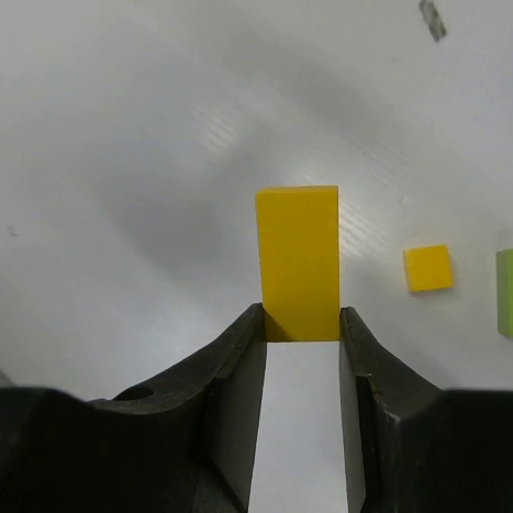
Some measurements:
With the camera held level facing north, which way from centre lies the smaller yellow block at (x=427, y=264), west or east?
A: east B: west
A
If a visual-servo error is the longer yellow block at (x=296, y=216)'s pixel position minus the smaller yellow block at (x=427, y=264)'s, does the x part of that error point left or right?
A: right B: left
B
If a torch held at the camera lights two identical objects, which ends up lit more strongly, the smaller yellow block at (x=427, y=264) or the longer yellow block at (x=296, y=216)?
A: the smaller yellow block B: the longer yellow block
B
